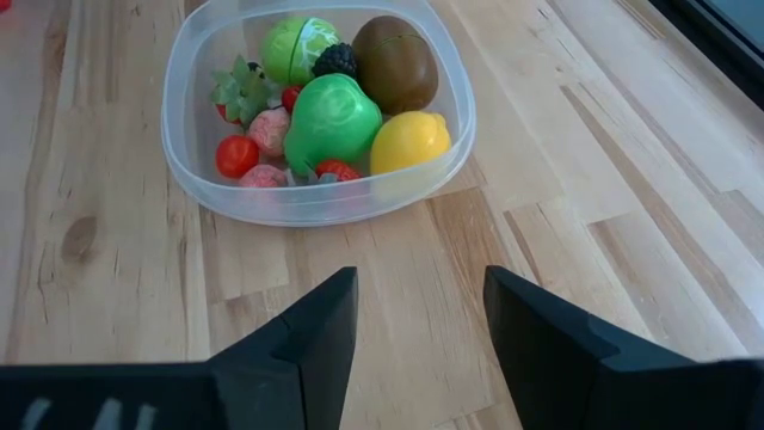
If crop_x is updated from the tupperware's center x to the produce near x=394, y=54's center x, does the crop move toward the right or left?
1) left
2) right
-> 2)
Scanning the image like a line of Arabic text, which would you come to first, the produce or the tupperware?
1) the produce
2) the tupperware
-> 1)
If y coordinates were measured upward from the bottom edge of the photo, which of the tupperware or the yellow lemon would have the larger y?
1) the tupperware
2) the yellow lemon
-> 1)
